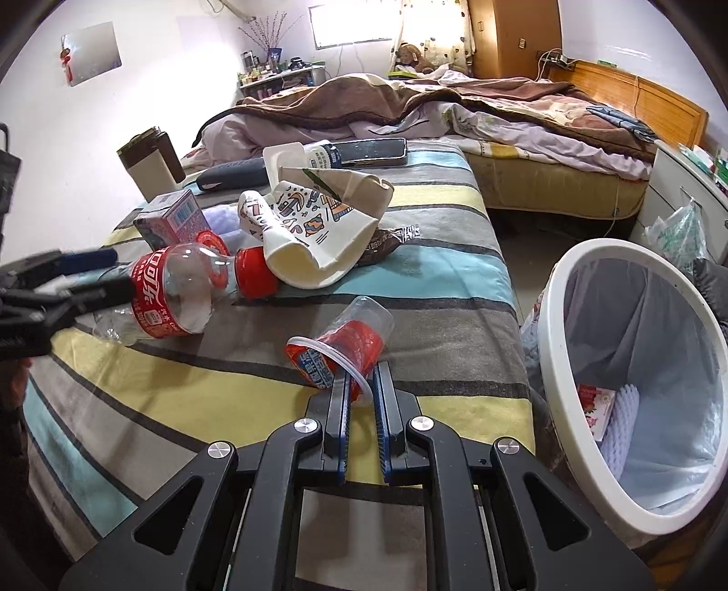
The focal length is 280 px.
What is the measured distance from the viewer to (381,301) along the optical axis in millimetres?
162

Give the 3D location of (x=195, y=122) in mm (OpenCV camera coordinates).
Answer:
(-1155, -1283, 1466)

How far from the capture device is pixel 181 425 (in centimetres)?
12.5

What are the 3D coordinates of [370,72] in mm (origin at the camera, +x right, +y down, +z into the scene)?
(134, -2182, 2005)

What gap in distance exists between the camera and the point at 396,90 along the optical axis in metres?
0.76

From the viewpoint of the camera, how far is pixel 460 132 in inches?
25.72

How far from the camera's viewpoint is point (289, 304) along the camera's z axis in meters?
0.17

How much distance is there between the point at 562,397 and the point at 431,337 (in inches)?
3.03

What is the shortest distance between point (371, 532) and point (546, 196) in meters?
0.85

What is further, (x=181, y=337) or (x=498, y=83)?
(x=498, y=83)

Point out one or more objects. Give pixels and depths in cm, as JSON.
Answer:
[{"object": "bed", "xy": [432, 218], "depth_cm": 20.5}, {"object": "bin", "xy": [564, 291], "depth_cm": 14.1}, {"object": "cup", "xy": [351, 341], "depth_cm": 11.6}]

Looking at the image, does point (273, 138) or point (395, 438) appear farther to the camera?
point (273, 138)

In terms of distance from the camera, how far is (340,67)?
1994mm

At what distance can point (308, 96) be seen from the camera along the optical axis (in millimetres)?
701

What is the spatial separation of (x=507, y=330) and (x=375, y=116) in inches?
31.29

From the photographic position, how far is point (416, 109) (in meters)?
0.64

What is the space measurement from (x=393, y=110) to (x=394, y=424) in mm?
901

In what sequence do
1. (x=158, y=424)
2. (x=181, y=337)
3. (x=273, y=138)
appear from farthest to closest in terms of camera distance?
(x=273, y=138) > (x=181, y=337) > (x=158, y=424)
